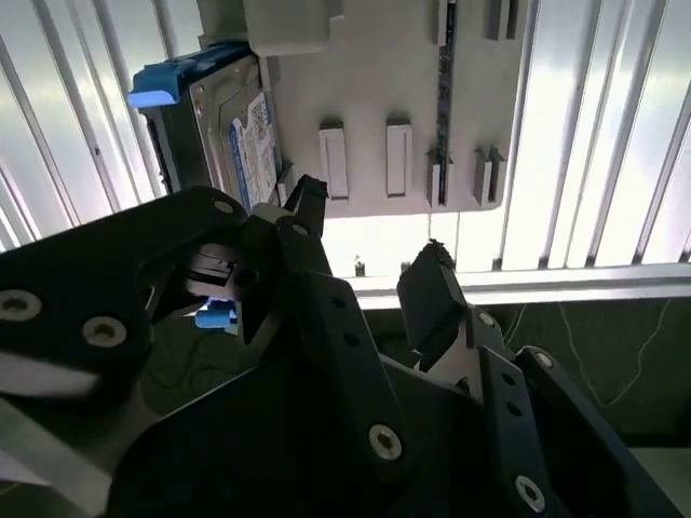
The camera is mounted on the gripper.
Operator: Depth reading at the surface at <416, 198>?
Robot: 33.2 cm
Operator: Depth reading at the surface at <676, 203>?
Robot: 33.8 cm
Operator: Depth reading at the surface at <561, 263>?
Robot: 37.2 cm
